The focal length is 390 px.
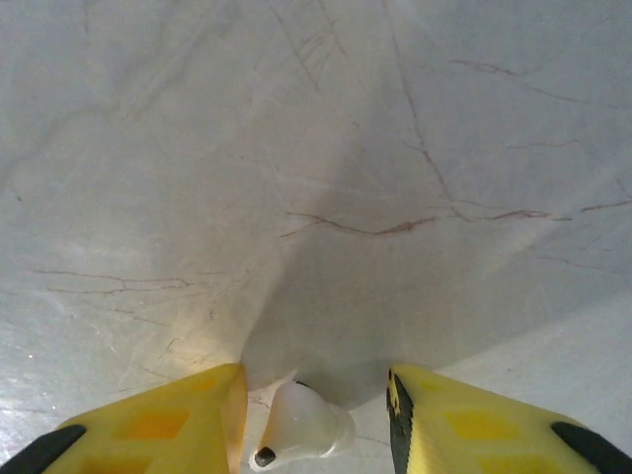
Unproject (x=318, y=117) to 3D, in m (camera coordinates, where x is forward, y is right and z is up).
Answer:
(0.068, 0.001, 0.021)

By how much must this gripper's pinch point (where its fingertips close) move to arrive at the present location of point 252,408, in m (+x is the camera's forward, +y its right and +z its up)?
(0.005, -0.016, -0.008)

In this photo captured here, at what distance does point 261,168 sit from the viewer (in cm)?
7.2

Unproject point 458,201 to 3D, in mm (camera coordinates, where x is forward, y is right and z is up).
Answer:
(76, 29, 7)

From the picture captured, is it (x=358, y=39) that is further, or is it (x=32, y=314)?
(x=32, y=314)

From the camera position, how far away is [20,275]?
0.08 metres

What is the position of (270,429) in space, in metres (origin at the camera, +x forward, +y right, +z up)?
(0.085, -0.009, -0.042)

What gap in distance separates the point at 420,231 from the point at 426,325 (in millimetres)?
24

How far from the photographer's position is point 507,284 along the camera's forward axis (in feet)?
0.28

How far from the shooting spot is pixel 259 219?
7.6 centimetres

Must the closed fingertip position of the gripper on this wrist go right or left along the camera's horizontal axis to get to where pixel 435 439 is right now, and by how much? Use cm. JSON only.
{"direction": "right", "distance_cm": 1.8}

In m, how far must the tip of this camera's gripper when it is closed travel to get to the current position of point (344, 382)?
0.007

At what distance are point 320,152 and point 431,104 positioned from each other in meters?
0.02

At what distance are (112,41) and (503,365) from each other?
0.349 ft

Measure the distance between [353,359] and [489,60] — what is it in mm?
68

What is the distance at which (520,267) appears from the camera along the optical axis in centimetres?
8.3

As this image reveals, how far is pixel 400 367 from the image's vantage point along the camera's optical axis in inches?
3.39

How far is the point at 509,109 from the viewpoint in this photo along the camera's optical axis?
0.07 m

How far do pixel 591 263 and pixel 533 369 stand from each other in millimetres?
31

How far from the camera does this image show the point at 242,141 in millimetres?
69

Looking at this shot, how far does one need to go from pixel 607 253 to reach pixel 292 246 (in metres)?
0.07

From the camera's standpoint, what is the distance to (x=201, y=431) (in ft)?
0.20
